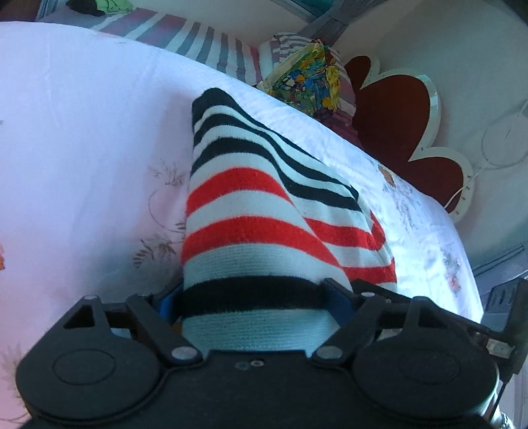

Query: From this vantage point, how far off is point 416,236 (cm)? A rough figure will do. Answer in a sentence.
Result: In camera coordinates, point 416,236 has a depth of 44 cm.
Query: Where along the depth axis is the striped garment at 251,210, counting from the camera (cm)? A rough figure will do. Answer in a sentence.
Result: The camera is separated from the striped garment at 251,210 by 13 cm.
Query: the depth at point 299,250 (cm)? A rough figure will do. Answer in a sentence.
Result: The picture puts point 299,250 at a depth of 13 cm.
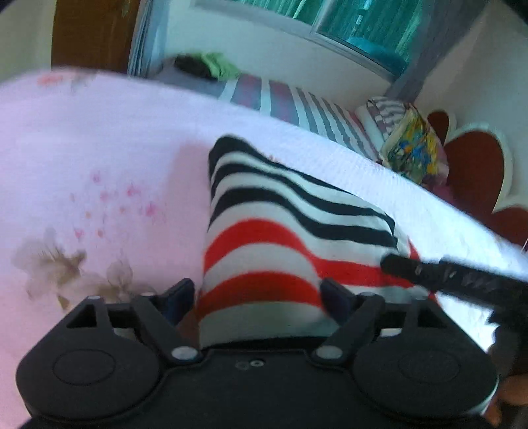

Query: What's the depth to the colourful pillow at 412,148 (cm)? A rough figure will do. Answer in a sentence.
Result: In this image, the depth of the colourful pillow at 412,148 is roughly 112 cm.
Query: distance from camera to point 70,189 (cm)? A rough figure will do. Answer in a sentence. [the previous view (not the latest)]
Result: Relative to the camera, point 70,189 sits at a depth of 12 cm.
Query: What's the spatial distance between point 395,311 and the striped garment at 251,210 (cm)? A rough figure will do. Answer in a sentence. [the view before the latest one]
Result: The striped garment at 251,210 lies at a distance from point 395,311 of about 9 cm.
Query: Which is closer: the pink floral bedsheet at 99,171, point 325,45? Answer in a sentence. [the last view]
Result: The pink floral bedsheet at 99,171 and point 325,45 differ in depth, and the closer of them is the pink floral bedsheet at 99,171.
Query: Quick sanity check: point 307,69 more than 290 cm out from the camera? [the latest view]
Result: no
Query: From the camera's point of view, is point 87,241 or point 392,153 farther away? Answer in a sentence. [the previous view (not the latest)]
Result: Comparing point 87,241 and point 392,153, the more distant object is point 392,153.
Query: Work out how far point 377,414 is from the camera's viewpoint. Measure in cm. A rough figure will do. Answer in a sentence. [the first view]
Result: Measured from the camera, point 377,414 is 4 cm away.
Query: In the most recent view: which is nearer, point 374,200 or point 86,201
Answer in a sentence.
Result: Comparing point 374,200 and point 86,201, the smaller distance from the camera belongs to point 86,201.
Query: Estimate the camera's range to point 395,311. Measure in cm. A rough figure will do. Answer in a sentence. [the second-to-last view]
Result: The distance from the camera to point 395,311 is 8 cm.
